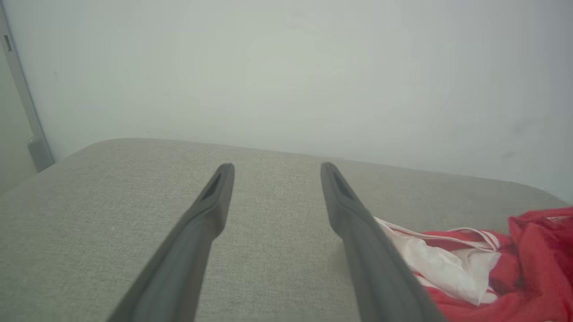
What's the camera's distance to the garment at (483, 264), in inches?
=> 8.3 inches.
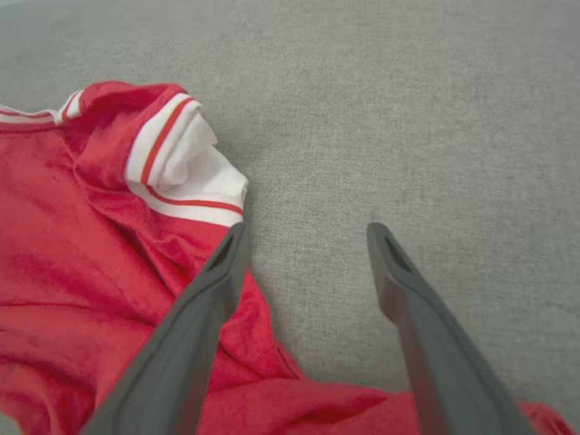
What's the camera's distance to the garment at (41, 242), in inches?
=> 7.4 inches.
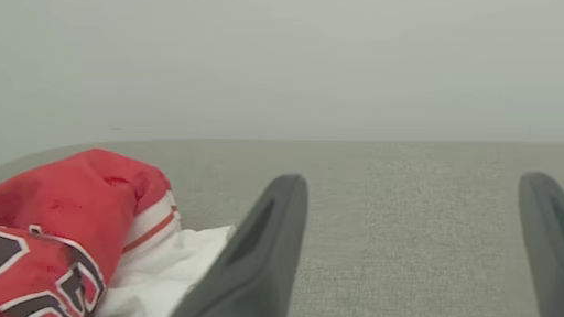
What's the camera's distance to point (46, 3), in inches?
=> 26.8 inches.
